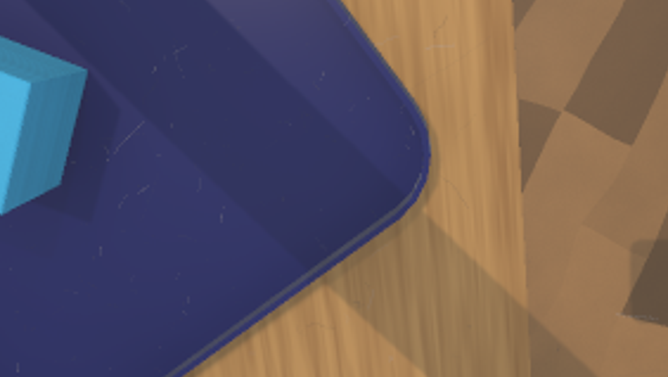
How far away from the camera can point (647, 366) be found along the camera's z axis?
0.346 m

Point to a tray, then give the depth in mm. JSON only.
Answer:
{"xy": [171, 136], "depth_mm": 346}

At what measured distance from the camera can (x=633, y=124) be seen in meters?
0.325

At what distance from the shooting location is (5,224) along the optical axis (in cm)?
36.3

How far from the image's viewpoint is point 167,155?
34.8cm
